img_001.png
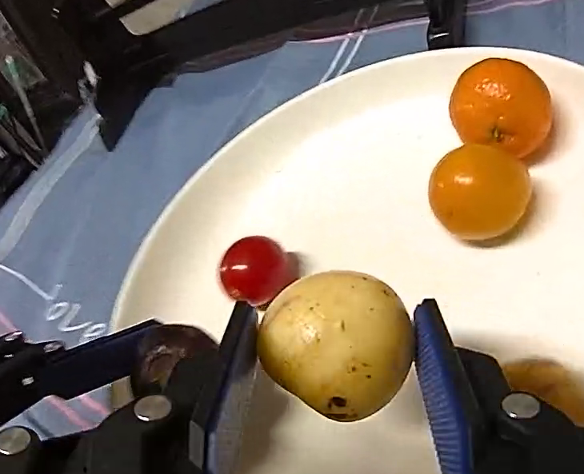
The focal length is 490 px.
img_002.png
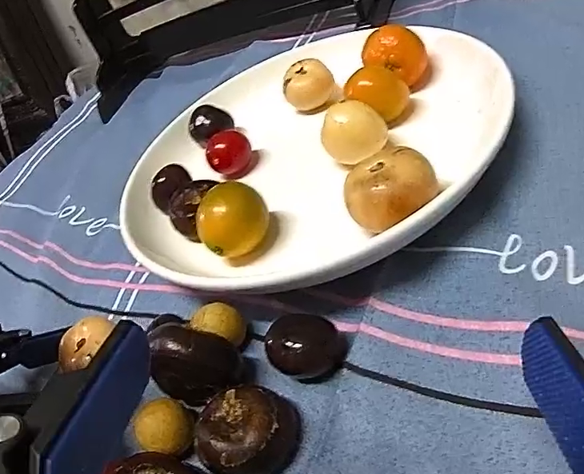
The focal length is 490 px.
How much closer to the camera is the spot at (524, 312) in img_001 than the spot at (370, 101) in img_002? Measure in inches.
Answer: 5.0 in
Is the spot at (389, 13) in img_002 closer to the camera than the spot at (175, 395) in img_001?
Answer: No
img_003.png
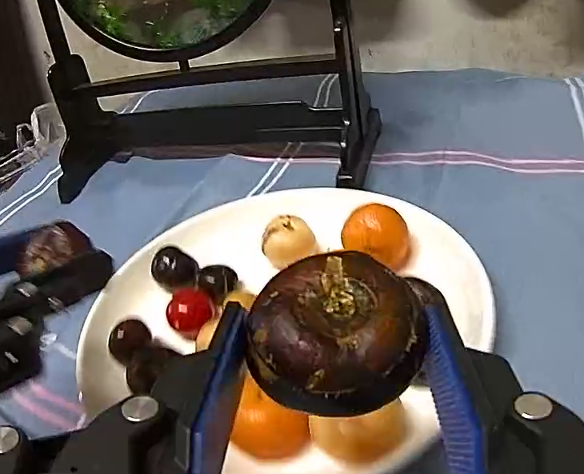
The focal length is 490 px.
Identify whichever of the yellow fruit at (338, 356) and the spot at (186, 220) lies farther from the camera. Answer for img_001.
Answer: The spot at (186, 220)
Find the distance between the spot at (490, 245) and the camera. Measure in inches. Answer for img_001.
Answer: 7.3 in
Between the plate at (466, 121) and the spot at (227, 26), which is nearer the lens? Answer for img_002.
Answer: The plate at (466, 121)
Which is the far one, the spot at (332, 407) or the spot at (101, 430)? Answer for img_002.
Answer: The spot at (332, 407)
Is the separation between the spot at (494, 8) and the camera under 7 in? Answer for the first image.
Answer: No
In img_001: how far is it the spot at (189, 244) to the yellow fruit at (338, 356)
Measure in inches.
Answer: 6.7 in
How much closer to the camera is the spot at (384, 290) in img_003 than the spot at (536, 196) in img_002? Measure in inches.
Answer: 4.0 in
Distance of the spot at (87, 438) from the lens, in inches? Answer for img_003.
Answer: 2.8 in
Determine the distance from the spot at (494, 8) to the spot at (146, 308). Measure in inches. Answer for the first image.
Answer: 11.0 in
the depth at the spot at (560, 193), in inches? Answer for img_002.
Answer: 8.2 in
